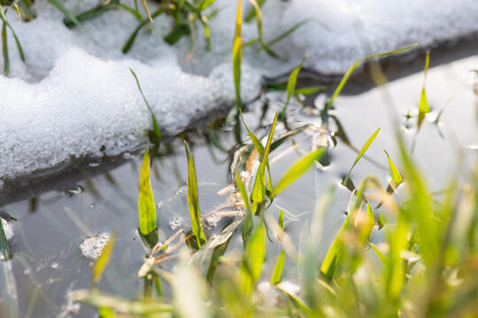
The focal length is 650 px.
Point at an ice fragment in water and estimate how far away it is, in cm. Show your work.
Location: (95, 245)
Endpoints: (83, 254), (109, 233)
Size in the image = sqrt((109 - 83)**2 + (254 - 233)**2) = 33 px
Physical size ~ 1.7 cm
Depth = focal length * physical size / size in the image = 650 * 1.7 / 33 = 33.5 cm
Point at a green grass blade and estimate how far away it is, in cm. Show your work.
Location: (194, 200)
Endpoints: (185, 141), (199, 247)
Size in the image = sqrt((199 - 185)**2 + (247 - 141)**2) = 107 px
Physical size ~ 5.4 cm
Depth = focal length * physical size / size in the image = 650 * 5.4 / 107 = 32.8 cm
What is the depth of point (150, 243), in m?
0.341
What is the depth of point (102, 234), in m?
0.346
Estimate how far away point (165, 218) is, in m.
0.356
